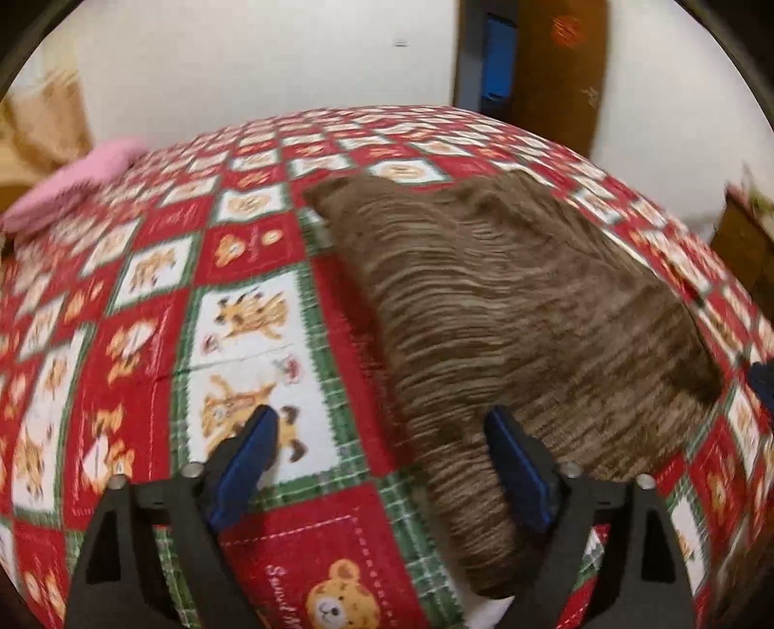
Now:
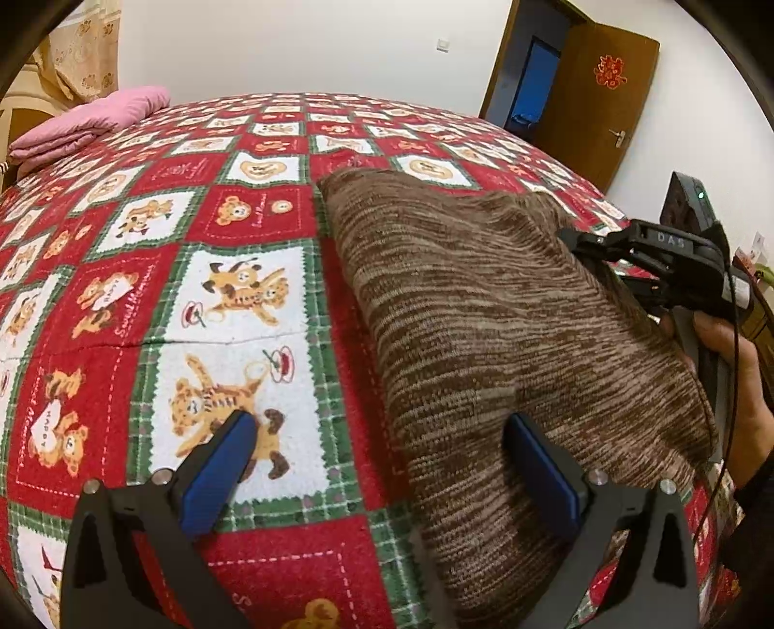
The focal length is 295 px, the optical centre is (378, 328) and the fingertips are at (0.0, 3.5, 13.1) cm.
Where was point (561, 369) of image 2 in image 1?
[545, 338]
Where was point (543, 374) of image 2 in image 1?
[526, 344]
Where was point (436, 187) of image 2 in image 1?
[411, 189]
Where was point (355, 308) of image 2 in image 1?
[346, 314]
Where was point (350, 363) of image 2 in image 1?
[347, 359]
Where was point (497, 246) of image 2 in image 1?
[477, 233]
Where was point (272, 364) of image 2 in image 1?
[282, 371]
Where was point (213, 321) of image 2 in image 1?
[228, 345]
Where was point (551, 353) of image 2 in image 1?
[534, 324]
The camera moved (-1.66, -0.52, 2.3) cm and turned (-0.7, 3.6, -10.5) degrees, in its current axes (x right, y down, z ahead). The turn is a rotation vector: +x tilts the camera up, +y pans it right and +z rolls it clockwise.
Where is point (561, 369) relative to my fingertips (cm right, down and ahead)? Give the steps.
Same point in image 1: (545, 338)
Lens distortion: too large to triangulate
Depth ≈ 12.0 cm
Right of the camera ≈ 8.7 cm
Down from the camera ≈ 2.0 cm
From the fingertips = (right, down, depth) - fingertips = (8.7, 2.0, 12.0) - (0.0, 3.5, 13.1) = (8.7, -1.5, -1.1) cm
Between the fingers? no
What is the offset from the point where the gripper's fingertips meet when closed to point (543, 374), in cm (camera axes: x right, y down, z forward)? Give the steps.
Same point in image 1: (526, 344)
Lens distortion: too large to triangulate
Depth ≈ 11.6 cm
Right of the camera ≈ 7.3 cm
Down from the camera ≈ 2.1 cm
From the fingertips = (right, down, depth) - fingertips = (7.3, 2.1, 11.6) - (0.0, 3.5, 13.1) = (7.3, -1.4, -1.5) cm
Between the fingers? no
